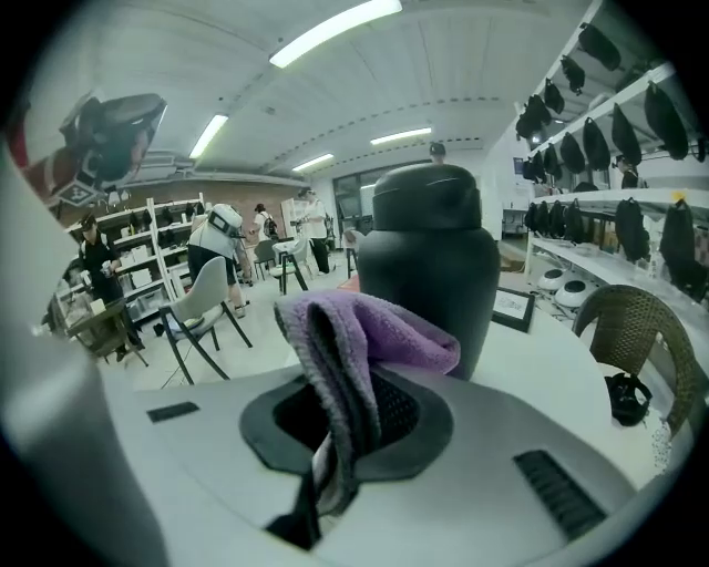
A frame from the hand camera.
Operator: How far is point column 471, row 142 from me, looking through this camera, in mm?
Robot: 2967 mm.
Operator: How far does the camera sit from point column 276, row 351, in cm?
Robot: 121.0 cm.
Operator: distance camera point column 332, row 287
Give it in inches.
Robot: 96.1 in.
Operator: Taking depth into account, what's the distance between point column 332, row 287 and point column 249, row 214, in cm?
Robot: 350.0 cm.
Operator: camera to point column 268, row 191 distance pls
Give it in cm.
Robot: 443.3 cm.
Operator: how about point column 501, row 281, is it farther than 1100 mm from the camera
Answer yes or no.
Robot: Yes.
